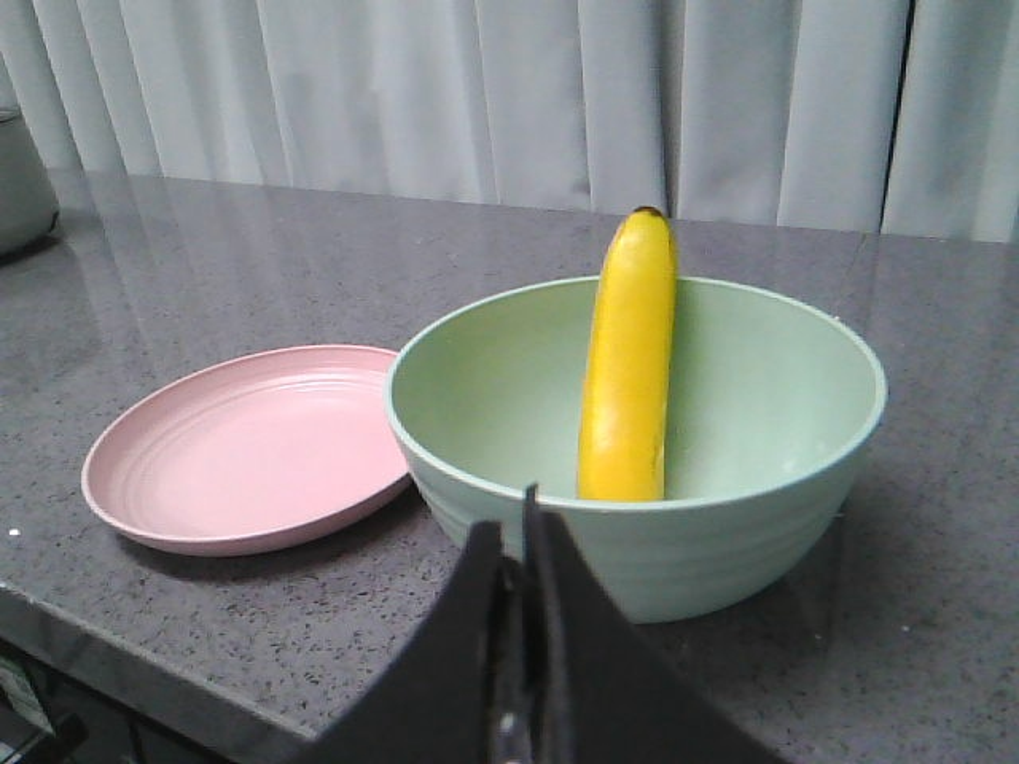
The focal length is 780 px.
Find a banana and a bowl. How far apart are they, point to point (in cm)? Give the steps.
Banana: pixel (621, 454), depth: about 34.8 cm
Bowl: pixel (776, 389), depth: about 37.4 cm
Offset in the image plane: about 8.2 cm
Depth offset = 37.4 - 34.8 = 2.6 cm
Total distance = sqrt(offset in the image plane^2 + depth offset^2) = sqrt(8.2^2 + 2.6^2) = 8.6 cm
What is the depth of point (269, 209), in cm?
96.0
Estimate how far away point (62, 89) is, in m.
1.19
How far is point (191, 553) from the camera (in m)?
0.37
